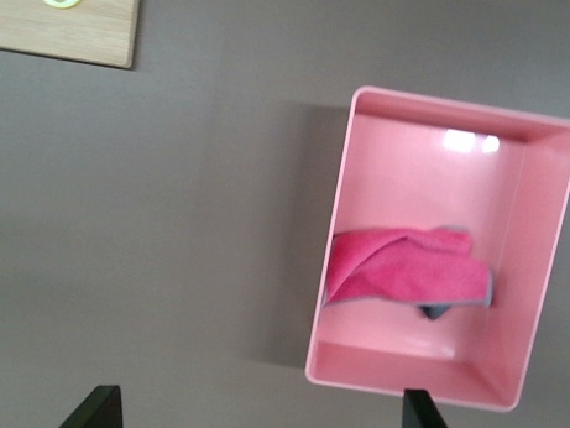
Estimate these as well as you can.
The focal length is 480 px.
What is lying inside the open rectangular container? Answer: A folded bright pink cloth with grey edging is lying inside the container.
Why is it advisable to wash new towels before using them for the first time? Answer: Washing new towels removes loose dye and manufacturing finishes, which helps them absorb water better.
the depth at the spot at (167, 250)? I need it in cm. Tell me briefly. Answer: From the lens, the spot at (167, 250) is about 60.7 centimeters away.
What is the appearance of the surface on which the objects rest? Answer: The objects rest on a plain, smooth grey surface.
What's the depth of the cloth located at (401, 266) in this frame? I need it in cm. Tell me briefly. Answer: The cloth located at (401, 266) lies at roughly 57.5 centimeters from the camera.
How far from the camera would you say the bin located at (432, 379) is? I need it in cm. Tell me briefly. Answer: The range from the camera to the bin located at (432, 379) is 55.4 centimeters.
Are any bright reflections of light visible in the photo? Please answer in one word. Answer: Yes
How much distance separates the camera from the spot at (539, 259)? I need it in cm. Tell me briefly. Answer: The camera sees the spot at (539, 259) at a depth of 51.9 centimeters.
